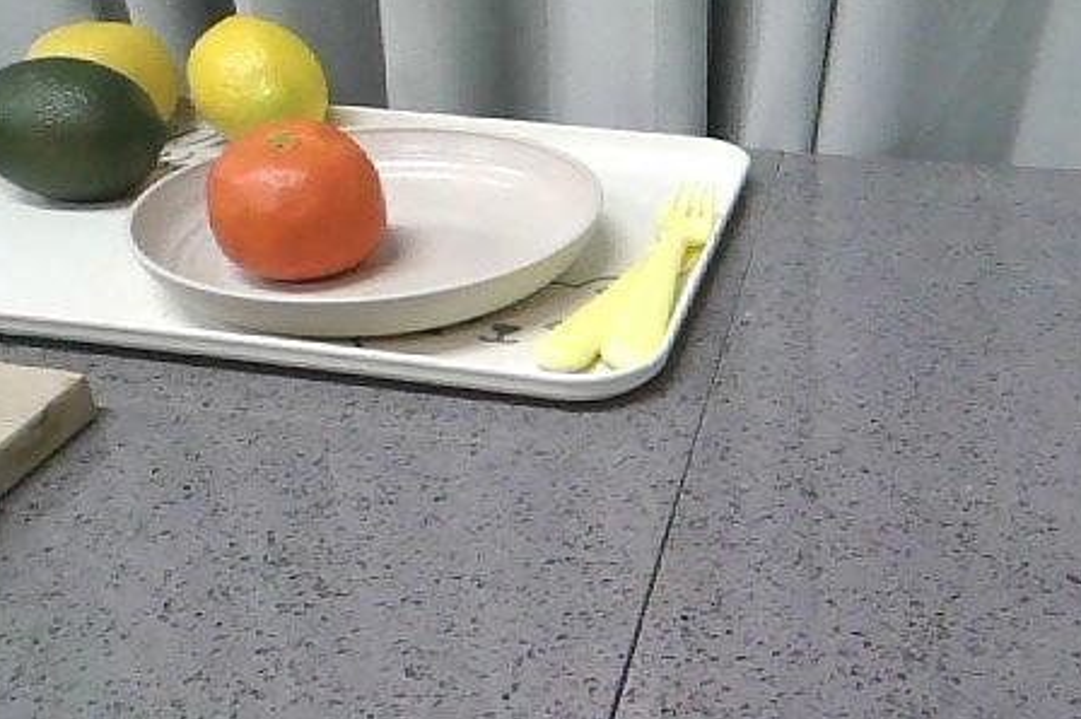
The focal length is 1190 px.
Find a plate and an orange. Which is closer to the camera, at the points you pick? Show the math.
Plate: pixel (493, 213), depth ≈ 56.9 cm
Orange: pixel (295, 191), depth ≈ 47.0 cm
Depths: 47.0 < 56.9
Answer: orange
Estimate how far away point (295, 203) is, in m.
0.470
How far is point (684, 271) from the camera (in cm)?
51.8
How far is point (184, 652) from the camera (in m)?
0.328
